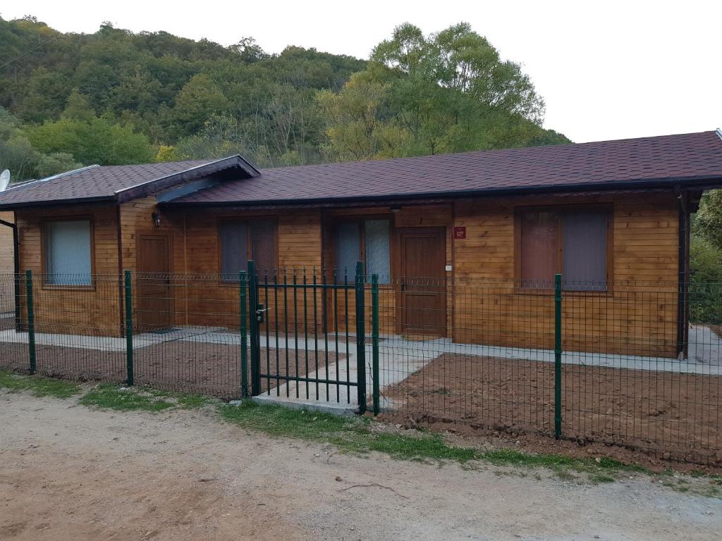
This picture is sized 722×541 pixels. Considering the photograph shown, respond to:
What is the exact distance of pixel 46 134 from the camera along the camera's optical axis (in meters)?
41.7

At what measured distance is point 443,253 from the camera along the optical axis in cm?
1130

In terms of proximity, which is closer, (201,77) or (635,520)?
(635,520)

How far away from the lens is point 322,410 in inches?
250

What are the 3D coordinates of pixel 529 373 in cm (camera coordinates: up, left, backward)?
(-135, -221, -761)

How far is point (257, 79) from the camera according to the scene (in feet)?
151

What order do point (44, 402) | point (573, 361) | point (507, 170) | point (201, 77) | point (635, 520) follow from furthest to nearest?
point (201, 77), point (507, 170), point (573, 361), point (44, 402), point (635, 520)

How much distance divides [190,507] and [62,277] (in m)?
10.3

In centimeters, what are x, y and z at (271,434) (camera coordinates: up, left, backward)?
(-164, 89, -579)

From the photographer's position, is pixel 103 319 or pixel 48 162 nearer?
pixel 103 319

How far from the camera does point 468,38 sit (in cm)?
4109

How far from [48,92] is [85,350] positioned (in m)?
46.0

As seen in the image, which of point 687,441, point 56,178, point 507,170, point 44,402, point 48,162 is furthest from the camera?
point 48,162

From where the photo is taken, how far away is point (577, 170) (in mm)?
10328

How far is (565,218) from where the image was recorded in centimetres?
1004

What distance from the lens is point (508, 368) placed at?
848 cm

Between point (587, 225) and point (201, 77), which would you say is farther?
point (201, 77)

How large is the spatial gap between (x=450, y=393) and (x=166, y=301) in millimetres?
7772

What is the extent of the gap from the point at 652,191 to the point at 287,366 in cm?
653

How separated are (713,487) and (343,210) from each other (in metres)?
8.73

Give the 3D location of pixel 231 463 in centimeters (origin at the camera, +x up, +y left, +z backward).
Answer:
(-168, 113, -506)

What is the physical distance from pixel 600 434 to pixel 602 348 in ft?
15.1

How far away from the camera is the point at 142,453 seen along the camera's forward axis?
541 centimetres
